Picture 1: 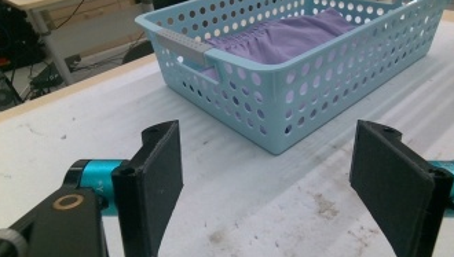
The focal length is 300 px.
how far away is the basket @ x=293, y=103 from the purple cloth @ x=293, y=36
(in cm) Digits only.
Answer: 16.9
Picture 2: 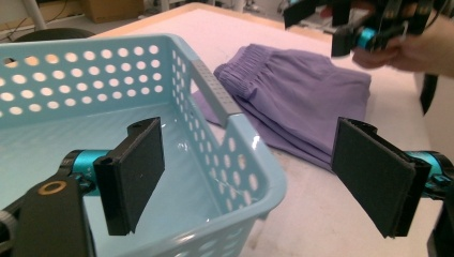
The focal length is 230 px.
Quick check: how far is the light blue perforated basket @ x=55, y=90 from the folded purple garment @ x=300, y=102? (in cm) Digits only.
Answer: 27.1
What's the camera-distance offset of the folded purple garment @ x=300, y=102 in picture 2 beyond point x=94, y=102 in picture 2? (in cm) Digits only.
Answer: 4.0
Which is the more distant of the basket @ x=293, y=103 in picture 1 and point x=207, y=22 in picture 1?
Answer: point x=207, y=22 in picture 1
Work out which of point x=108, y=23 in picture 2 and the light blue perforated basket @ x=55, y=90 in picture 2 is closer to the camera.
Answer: light blue perforated basket @ x=55, y=90 in picture 2
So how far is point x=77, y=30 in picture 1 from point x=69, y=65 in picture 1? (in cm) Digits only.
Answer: 67.8
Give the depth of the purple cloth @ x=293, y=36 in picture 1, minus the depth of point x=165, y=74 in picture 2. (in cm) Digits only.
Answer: 9.6
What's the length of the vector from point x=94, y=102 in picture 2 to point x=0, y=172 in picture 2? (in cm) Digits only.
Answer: 10.0
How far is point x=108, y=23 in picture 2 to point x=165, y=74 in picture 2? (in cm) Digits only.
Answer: 240.2
